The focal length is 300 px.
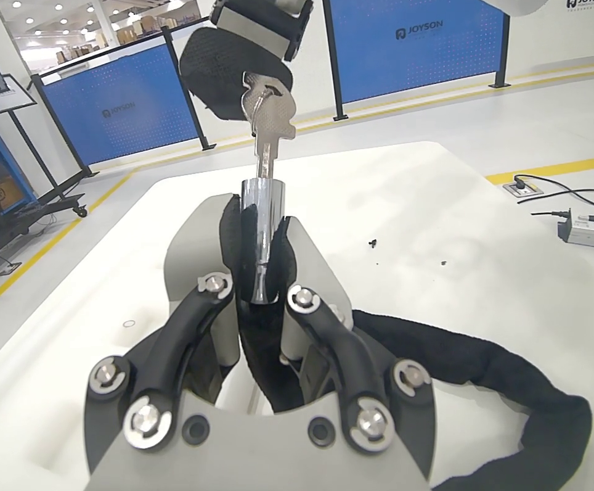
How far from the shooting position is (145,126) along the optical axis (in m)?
2.899

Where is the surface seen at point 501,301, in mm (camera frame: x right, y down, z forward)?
(171, 46, 265)

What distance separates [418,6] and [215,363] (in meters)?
3.189

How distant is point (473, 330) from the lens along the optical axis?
0.804 feet

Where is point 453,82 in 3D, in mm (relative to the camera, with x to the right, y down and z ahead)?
(1531, -1582, 2890)

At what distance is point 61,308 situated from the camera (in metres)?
0.312

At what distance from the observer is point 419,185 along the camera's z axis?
17.64 inches

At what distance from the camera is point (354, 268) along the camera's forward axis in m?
0.325

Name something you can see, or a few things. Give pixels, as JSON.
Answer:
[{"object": "chain", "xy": [500, 380]}]

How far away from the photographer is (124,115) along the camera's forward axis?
2.811 m

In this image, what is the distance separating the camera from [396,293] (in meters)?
0.288

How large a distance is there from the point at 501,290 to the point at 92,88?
3.665m

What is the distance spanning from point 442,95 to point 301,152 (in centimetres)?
163.4

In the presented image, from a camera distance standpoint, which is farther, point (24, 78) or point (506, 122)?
point (24, 78)

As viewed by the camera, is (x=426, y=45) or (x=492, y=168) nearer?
(x=492, y=168)

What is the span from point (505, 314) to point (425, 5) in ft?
9.996

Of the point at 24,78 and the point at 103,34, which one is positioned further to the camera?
the point at 103,34

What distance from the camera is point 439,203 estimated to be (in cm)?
40.5
